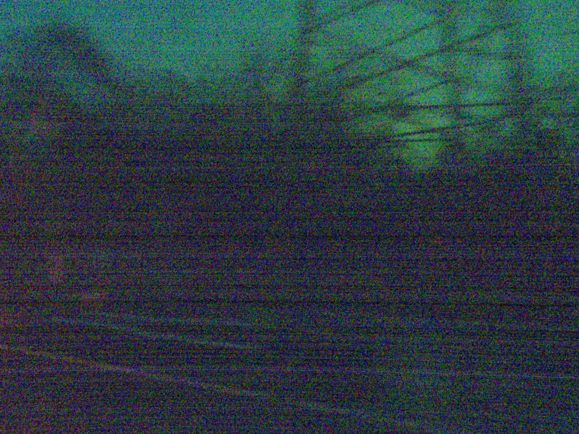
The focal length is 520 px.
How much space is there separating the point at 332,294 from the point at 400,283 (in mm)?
1715

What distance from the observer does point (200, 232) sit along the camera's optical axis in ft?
61.1

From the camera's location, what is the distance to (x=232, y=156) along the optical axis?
19753 mm

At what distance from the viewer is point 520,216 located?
1343cm

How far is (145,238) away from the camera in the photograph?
17899 mm

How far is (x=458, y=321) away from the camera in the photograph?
9.28 m

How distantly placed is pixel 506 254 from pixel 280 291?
5.38m

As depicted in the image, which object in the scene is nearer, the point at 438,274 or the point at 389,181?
the point at 438,274

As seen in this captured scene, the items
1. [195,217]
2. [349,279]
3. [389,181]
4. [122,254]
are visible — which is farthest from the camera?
[389,181]

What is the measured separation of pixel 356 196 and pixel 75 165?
15.4 meters

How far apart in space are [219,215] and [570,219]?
990 cm

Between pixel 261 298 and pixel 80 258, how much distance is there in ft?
29.2

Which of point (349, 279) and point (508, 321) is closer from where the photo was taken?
point (508, 321)

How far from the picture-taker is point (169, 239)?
18.4 metres

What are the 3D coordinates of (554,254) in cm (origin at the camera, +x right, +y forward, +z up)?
(570, 1257, -82)

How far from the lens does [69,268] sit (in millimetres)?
16346

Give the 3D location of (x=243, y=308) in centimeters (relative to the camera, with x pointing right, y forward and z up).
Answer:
(-97, 1071, -184)

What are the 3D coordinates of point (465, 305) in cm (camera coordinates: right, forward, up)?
(352, 1140, -178)

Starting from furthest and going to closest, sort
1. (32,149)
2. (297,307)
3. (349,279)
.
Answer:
(32,149) → (349,279) → (297,307)

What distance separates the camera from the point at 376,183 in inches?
1048

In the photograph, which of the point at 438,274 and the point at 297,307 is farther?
the point at 438,274

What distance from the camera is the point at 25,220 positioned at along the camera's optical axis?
21243 millimetres

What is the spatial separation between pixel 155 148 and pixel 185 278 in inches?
238
